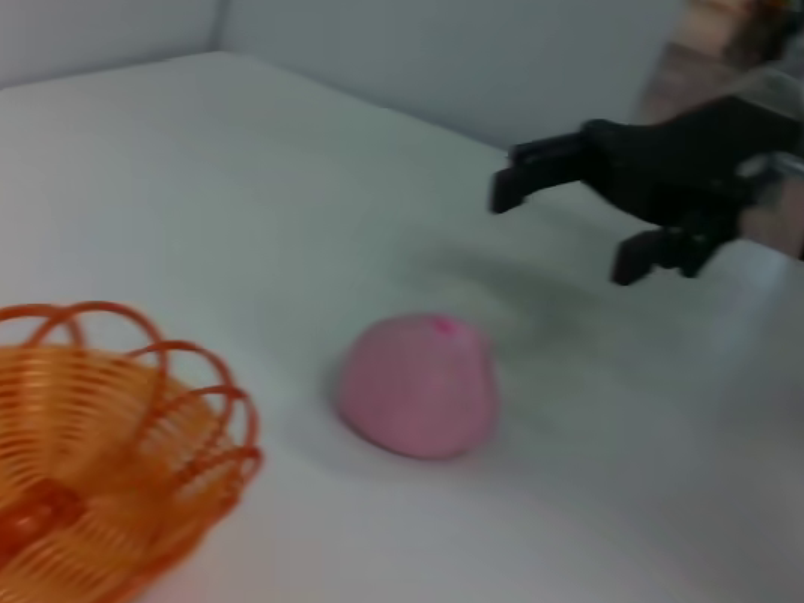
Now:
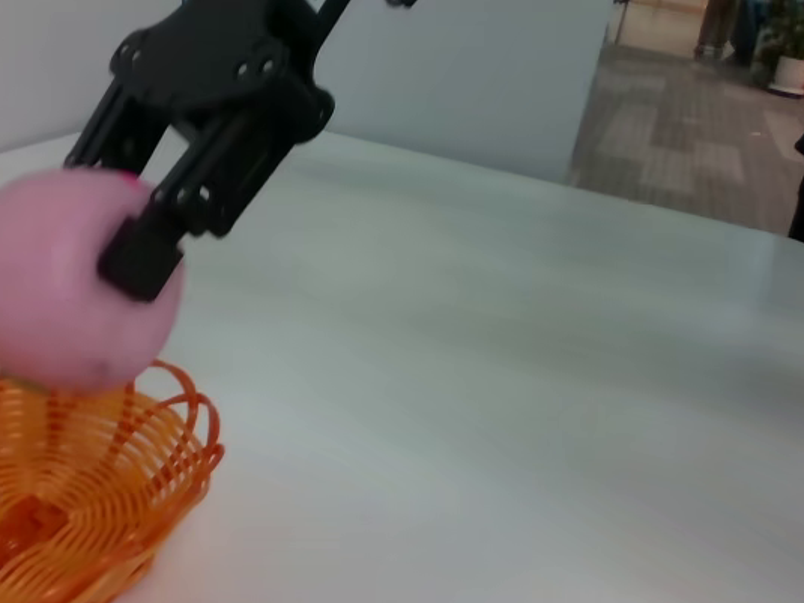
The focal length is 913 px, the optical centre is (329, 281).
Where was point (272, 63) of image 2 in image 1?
moved
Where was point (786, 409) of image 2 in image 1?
out of view
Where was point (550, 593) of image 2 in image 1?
out of view
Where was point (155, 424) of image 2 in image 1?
[185, 413]
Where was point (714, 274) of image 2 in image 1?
[748, 301]
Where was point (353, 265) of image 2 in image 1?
[386, 250]
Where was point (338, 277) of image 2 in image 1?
[370, 261]
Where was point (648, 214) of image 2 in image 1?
hidden
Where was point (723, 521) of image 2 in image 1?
[756, 577]
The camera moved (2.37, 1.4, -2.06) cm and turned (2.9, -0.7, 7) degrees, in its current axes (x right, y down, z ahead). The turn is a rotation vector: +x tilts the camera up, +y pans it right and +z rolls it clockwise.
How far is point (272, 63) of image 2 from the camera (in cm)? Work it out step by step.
Same point in image 1: it moved, so can't triangulate
Depth ≈ 23.1 cm
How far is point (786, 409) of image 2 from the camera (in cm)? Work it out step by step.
Same point in image 1: out of view, so can't triangulate
Depth ≈ 44.5 cm
